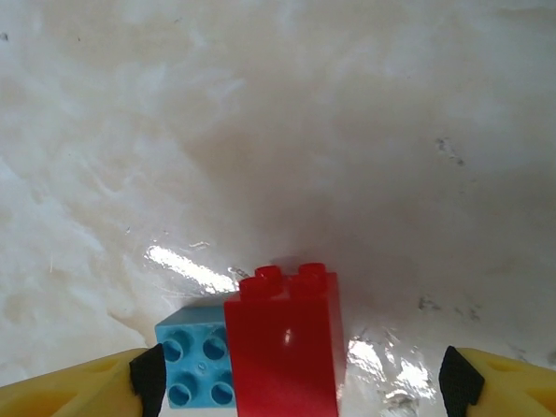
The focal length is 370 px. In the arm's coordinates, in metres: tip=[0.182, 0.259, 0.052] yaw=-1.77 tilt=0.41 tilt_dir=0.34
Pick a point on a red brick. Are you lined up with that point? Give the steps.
Red brick: pixel (285, 347)
Where the gripper would land: (311, 346)
Offset right in the image ≈ -0.008 m
Offset up in the image ≈ -0.001 m
Image right, in the arm's axes = (cos(yaw), sin(yaw)) = (cos(-1.77), sin(-1.77)) = (-0.198, -0.980)
Image up, in the arm's axes = (-sin(yaw), cos(yaw)) = (0.980, -0.198)
Move = offset right × image right + offset up × image up = -0.008 × (-0.198, -0.980) + (-0.001) × (0.980, -0.198) = (0.001, 0.008) m
Target = tip + move = (0.182, 0.259) + (0.001, 0.008) = (0.183, 0.267) m
Distance to move = √(0.001² + 0.008²) = 0.008 m
Lined up (within 0.02 m)? 0.008 < 0.02, so yes
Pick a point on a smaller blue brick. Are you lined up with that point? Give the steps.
Smaller blue brick: pixel (192, 366)
Where the gripper would land: (311, 346)
Offset right in the image ≈ -0.046 m
Offset up in the image ≈ -0.016 m
Image right, in the arm's axes = (cos(yaw), sin(yaw)) = (cos(-1.77), sin(-1.77)) = (-0.198, -0.980)
Image up, in the arm's axes = (-sin(yaw), cos(yaw)) = (0.980, -0.198)
Move = offset right × image right + offset up × image up = -0.046 × (-0.198, -0.980) + (-0.016) × (0.980, -0.198) = (-0.007, 0.048) m
Target = tip + move = (0.182, 0.259) + (-0.007, 0.048) = (0.175, 0.307) m
Distance to move = √((-0.007)² + 0.048²) = 0.049 m
Lined up (within 0.02 m)? 0.049 ≥ 0.02, so no
